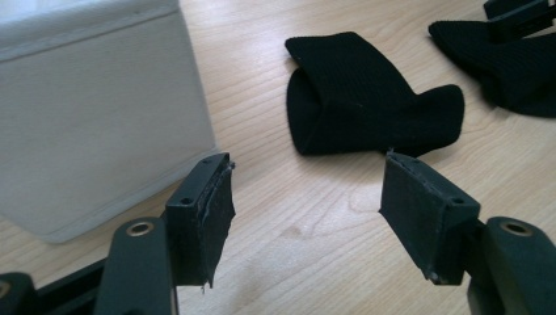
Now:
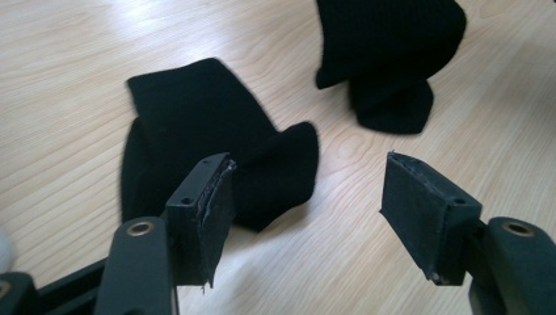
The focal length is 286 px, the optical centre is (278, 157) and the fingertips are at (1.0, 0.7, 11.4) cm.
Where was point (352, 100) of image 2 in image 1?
[477, 82]
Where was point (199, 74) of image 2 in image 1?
[345, 42]
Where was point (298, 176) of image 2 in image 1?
[447, 122]
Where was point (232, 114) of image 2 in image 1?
[378, 75]
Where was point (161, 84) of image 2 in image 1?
[315, 46]
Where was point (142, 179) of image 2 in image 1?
[309, 111]
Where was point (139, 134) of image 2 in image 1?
[302, 80]
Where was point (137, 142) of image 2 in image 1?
[299, 85]
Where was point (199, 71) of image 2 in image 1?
[344, 40]
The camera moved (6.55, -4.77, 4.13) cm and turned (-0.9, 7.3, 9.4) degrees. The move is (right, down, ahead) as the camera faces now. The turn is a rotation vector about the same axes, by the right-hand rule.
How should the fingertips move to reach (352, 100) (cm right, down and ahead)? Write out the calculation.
Same point in image 1: (477, 82)
Lens distortion: small
Corrected for the turn = (477, 82) rotated by (0.9, -7.3, -9.4) degrees = (414, 56)
Parallax in x = 414 - 352 = 62 px
Pixels from centre = 414 - 278 = 136 px
Depth = (focal length * move right - pixels from centre * move ahead) / parallax = (286 * 6.55 - 136 * 4.13) / 62 = (1873.3 - 561.68) / 62 = 1311.62 / 62 = 21.2 cm
Right of the camera = (x - centre x) * depth / focal length = (352 - 278) * 21.2 / 286 = 5.5 cm
Down from the camera = (y - centre y) * depth / focal length = (100 - 157) * 21.2 / 286 = -4.2 cm
From the fingertips = (right, down, depth) - fingertips = (5.5, -4.2, 21.2) - (1.0, 0.7, 11.4) = (4.5, -4.9, 9.8) cm
Would closing now pinch that exact spot? no
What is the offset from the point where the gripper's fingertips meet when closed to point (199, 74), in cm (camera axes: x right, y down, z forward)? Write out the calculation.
Same point in image 1: (345, 42)
Lens distortion: small
Corrected for the turn = (345, 42) rotated by (0.9, -7.3, -9.4) degrees = (288, 32)
Parallax in x = 288 - 199 = 89 px
Pixels from centre = 288 - 278 = 10 px
Depth = (focal length * move right - pixels from centre * move ahead) / parallax = (286 * 6.55 - 10 * 4.13) / 89 = (1873.3 - 41.3) / 89 = 1832 / 89 = 20.6 cm
Right of the camera = (x - centre x) * depth / focal length = (199 - 278) * 20.6 / 286 = -5.7 cm
Down from the camera = (y - centre y) * depth / focal length = (74 - 157) * 20.6 / 286 = -6.0 cm
From the fingertips = (right, down, depth) - fingertips = (-5.7, -6.0, 20.6) - (1.0, 0.7, 11.4) = (-6.7, -6.7, 9.2) cm
Would closing now pinch that exact spot? no
